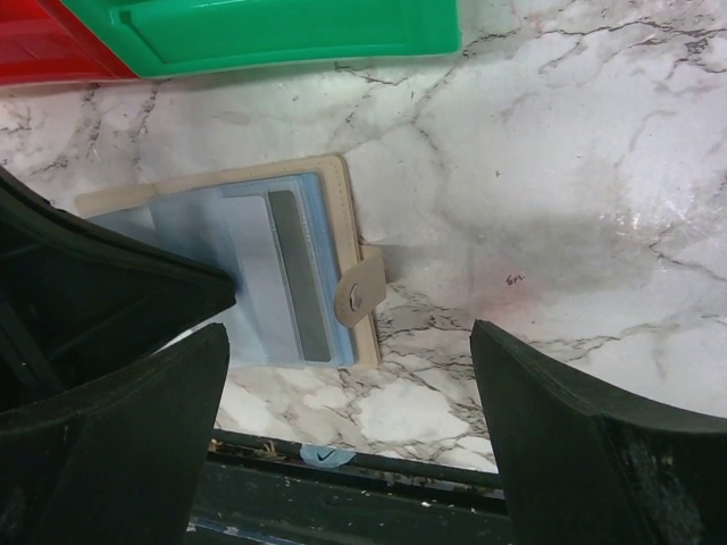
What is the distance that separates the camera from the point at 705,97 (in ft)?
0.47

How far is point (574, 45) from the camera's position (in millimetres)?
148

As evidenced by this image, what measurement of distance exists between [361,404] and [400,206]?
110 mm

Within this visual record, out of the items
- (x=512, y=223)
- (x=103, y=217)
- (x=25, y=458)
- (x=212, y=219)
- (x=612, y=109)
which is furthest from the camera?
(x=103, y=217)

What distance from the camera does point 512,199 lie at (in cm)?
17.3

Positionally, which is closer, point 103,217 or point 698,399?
point 698,399

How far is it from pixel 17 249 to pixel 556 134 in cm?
19.0

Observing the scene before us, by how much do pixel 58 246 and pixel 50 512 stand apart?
0.376 ft

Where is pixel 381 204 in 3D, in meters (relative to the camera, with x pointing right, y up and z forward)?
(0.006, 0.030, 0.192)

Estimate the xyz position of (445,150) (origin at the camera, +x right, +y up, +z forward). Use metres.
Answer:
(0.031, 0.049, 0.174)

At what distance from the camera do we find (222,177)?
0.21 meters

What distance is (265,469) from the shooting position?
0.955 feet

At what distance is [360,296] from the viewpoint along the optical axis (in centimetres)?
17.0

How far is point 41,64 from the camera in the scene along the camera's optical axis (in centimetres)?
17.4

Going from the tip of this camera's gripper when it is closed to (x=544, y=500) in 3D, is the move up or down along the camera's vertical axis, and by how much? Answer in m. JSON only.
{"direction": "down", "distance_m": 0.027}

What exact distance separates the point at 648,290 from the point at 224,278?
0.594 feet

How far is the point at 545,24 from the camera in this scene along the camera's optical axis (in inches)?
5.86

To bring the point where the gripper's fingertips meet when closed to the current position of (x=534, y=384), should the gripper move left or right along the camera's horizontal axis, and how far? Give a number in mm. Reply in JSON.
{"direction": "right", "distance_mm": 42}

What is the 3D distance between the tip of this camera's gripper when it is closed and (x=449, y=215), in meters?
0.07

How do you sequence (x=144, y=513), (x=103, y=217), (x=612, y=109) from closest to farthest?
(x=144, y=513), (x=612, y=109), (x=103, y=217)

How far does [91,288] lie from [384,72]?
5.55 inches

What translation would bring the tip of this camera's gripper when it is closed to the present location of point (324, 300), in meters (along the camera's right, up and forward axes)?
(-0.014, 0.008, 0.060)

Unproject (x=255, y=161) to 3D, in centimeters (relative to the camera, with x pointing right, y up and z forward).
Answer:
(-5.1, 5.2, 20.3)

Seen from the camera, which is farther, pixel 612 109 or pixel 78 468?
pixel 612 109

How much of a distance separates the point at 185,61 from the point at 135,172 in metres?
0.09

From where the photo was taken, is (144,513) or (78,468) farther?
(144,513)

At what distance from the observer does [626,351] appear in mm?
181
